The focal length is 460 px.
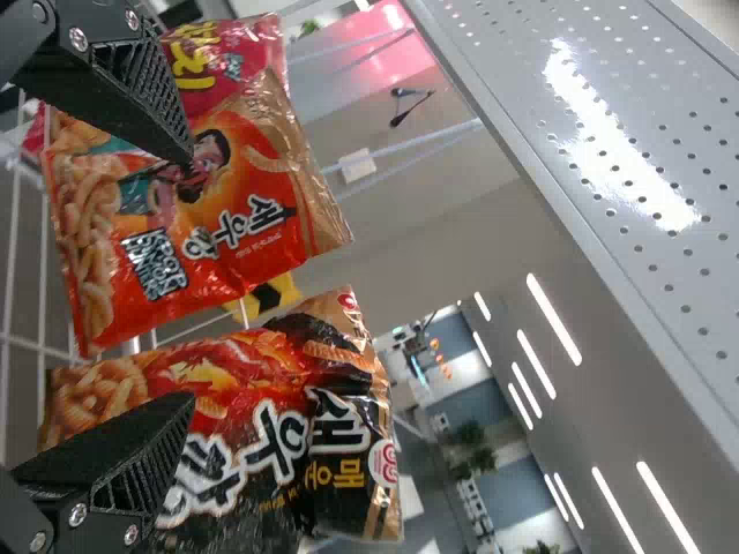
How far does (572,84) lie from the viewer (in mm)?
374

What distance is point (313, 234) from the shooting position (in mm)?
318

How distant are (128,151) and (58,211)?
7.2 centimetres

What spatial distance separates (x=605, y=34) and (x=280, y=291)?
129.2 cm

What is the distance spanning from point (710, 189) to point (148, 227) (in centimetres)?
39.8

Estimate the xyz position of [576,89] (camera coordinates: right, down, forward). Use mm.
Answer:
(166, -152, 371)

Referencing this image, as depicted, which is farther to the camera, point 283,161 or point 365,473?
point 283,161

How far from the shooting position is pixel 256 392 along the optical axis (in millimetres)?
245

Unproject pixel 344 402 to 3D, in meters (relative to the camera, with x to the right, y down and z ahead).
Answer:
(-0.017, 0.071, 0.252)

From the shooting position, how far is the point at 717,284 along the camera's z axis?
28.3 centimetres

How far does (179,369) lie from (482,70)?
344 millimetres

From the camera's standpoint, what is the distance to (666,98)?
351 millimetres

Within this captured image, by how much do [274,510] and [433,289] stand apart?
167.8cm

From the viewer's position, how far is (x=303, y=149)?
1.107 ft

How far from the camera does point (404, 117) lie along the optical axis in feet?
5.639

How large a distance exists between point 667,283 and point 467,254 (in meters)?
1.482

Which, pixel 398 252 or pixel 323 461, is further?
pixel 398 252

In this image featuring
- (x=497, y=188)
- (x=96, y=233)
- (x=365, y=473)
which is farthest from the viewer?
(x=497, y=188)

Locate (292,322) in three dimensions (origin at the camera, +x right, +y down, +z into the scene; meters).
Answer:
(-0.054, 0.032, 0.300)

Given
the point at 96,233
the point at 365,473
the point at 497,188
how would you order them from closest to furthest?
the point at 365,473
the point at 96,233
the point at 497,188

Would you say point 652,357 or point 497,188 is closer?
point 652,357

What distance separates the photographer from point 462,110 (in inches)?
65.57

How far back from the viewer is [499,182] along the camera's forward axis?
1.494 metres
